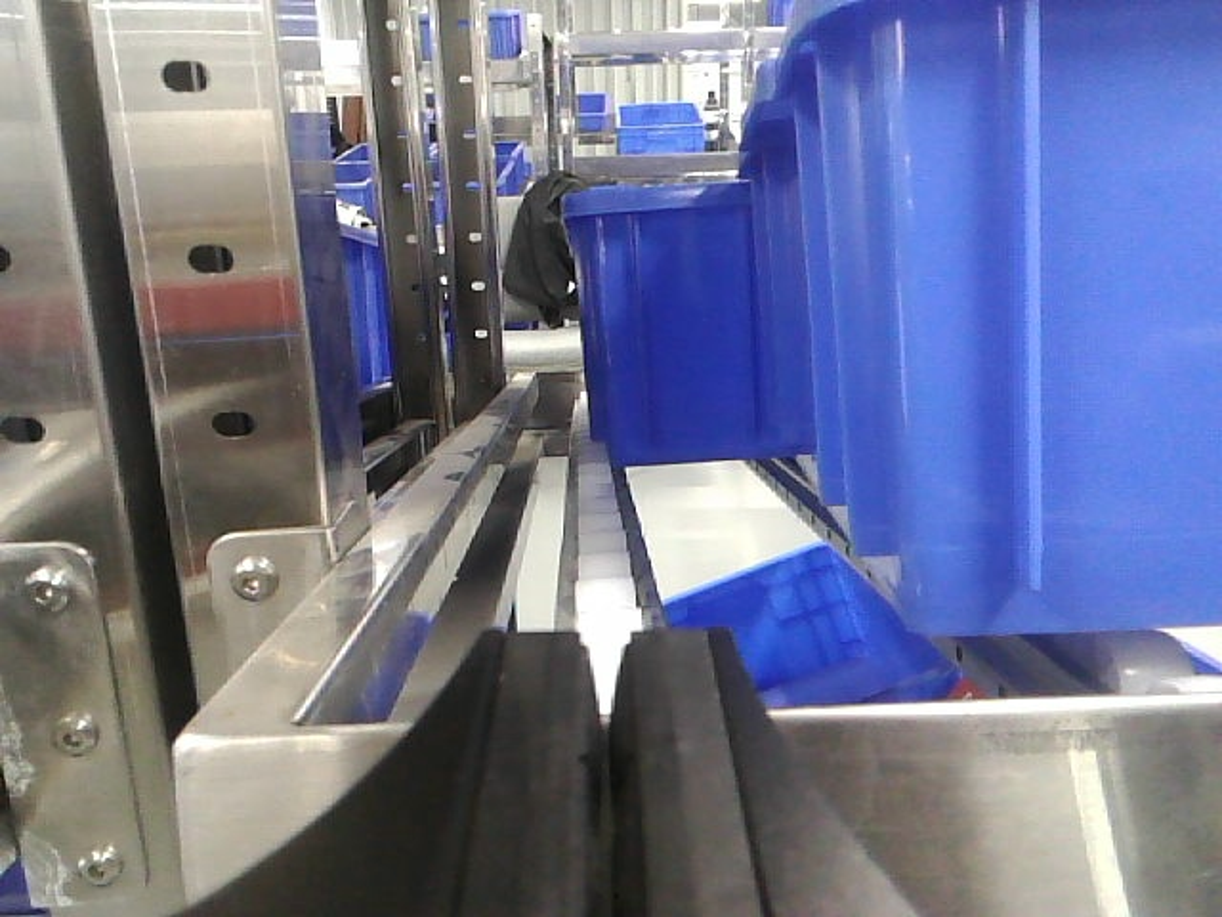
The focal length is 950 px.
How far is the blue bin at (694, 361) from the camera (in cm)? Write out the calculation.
Real size ≈ 17.1 cm
Edges: (677, 185), (705, 459)
Size in pixels = √((705 - 677)² + (459 - 185)²) = 275 px
Distance = focal length × real size / size in pixels = 950 × 17.1 / 275 = 59.1 cm
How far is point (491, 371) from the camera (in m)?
0.954
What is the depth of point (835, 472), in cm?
32.1
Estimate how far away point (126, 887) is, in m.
0.314
